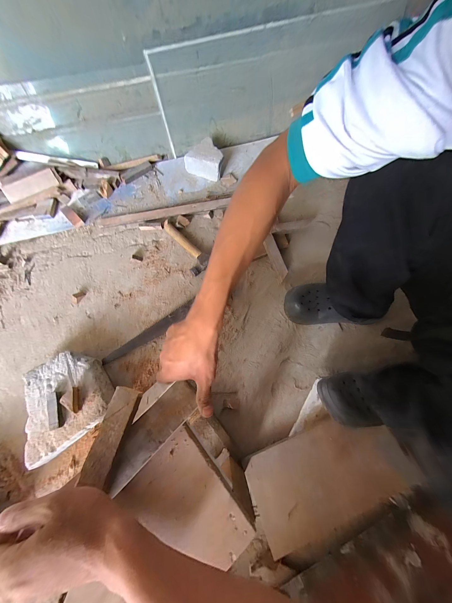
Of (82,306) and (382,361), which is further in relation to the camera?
(82,306)

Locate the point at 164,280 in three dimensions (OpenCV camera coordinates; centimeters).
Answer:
(-19.7, -6.6, 65.1)

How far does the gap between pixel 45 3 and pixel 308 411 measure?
129.8 centimetres

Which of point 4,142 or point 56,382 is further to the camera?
point 4,142

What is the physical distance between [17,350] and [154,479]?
580 millimetres

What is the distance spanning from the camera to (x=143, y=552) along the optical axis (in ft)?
0.61

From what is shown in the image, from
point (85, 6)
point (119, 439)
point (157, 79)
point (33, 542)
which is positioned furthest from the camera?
point (157, 79)

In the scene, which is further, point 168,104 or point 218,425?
point 168,104

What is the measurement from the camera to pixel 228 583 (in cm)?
18.5

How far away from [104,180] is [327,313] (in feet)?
2.85

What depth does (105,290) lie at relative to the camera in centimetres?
64.4

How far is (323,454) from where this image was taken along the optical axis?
46.1 cm

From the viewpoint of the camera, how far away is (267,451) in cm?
47.5

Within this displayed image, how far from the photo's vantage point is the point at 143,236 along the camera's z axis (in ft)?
2.33

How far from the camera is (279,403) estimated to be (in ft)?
1.72

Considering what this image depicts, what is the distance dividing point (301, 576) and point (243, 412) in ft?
0.98

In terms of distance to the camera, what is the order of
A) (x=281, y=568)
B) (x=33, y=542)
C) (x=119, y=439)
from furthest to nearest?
(x=281, y=568), (x=119, y=439), (x=33, y=542)

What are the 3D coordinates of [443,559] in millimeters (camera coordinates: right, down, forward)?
(385, 456, 361)

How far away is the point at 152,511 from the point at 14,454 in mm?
462

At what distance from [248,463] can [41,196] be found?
1.06m

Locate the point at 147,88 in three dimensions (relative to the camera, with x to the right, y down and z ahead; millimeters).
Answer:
(-273, -741, 710)

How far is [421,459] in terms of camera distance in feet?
0.64

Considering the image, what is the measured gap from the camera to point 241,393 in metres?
0.54
